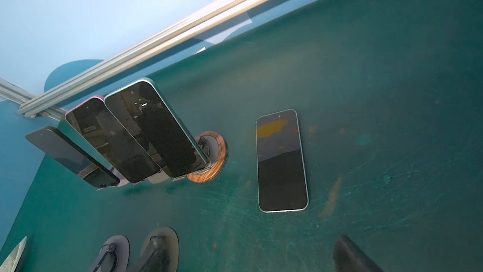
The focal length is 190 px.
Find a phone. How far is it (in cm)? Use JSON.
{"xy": [281, 171], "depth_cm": 28.9}
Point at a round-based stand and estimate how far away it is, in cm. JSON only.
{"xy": [214, 139], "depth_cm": 36.0}
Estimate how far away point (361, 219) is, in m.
0.231
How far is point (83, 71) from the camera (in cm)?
58.3
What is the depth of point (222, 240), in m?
0.288
